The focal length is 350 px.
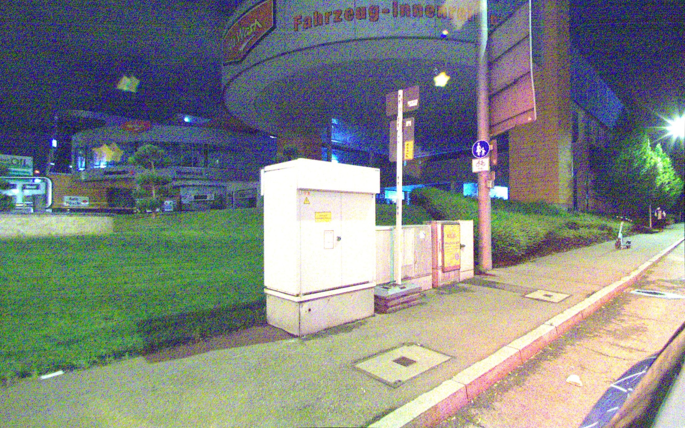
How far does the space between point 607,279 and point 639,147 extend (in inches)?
1164

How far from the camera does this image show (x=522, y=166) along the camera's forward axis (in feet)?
83.9

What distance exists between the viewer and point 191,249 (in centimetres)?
680

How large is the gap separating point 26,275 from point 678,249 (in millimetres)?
19609

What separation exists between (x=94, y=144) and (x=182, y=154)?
12401 mm

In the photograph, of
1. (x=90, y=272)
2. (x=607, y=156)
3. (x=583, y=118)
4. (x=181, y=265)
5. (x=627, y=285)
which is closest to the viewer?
(x=90, y=272)

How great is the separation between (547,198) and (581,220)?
6.05 metres

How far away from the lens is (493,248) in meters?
8.98

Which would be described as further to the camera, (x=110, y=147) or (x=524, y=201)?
(x=110, y=147)

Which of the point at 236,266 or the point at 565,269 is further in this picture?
the point at 565,269

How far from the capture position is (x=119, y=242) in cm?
627

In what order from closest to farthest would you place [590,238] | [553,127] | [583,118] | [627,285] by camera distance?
[627,285], [590,238], [553,127], [583,118]

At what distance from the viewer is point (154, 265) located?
563cm

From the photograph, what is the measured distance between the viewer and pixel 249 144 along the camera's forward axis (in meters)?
52.6

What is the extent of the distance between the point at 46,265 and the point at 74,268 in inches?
13.6

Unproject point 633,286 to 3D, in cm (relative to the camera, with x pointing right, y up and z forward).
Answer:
(595, -148, 712)

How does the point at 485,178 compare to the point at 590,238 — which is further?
the point at 485,178

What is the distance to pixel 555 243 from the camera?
1342cm

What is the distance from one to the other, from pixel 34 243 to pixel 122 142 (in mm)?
49304

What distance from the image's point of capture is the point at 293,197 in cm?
393

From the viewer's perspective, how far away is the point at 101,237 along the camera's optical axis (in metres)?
6.35

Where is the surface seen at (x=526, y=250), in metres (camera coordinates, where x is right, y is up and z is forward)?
(5.92, -1.22, 11.12)

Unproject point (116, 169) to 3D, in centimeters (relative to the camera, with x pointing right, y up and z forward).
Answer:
(-2989, 517, 4778)
